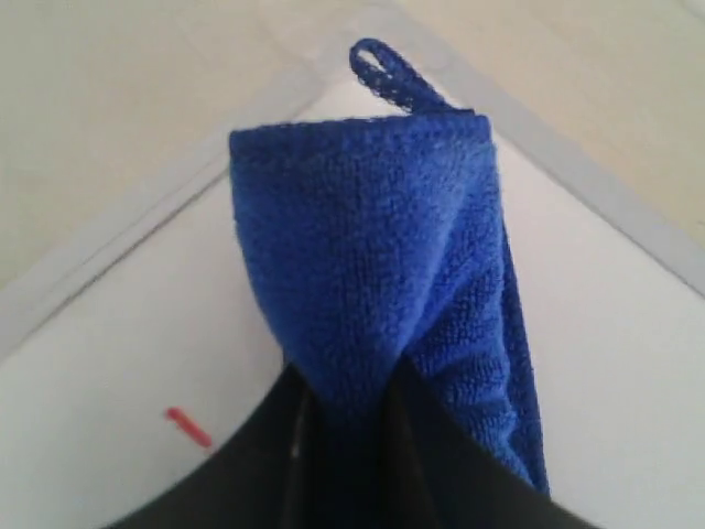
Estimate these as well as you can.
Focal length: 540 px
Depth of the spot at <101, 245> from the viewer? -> 15.2 centimeters.
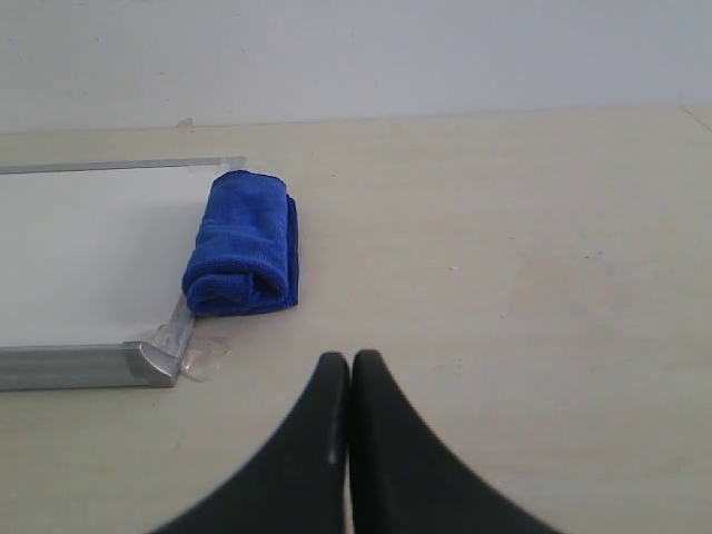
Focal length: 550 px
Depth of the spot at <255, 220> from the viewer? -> 43.5 centimeters.
